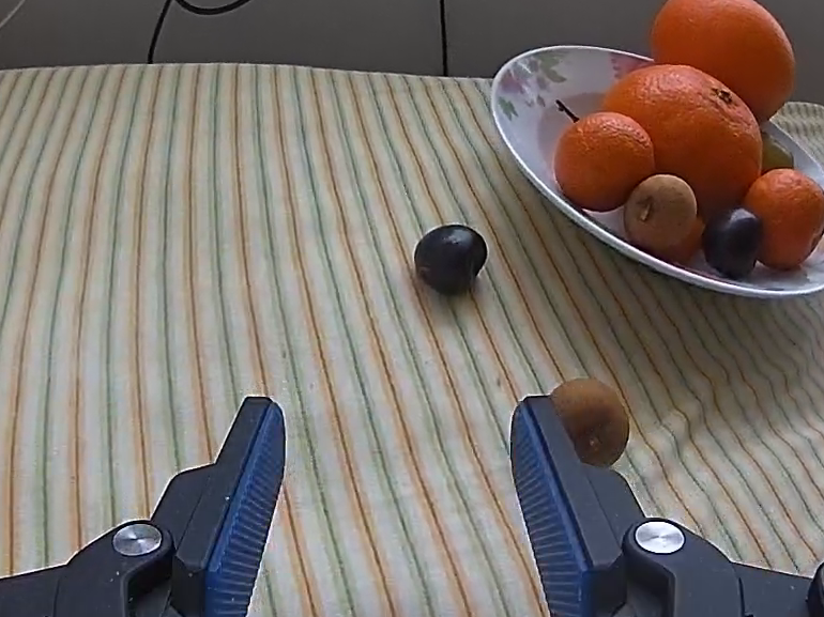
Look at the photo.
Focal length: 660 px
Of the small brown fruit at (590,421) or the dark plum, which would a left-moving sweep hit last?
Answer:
the dark plum
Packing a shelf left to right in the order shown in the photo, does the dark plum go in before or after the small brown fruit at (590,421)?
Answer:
before
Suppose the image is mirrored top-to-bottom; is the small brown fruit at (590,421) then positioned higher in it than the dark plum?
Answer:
yes
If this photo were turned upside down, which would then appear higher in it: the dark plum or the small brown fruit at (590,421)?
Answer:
the small brown fruit
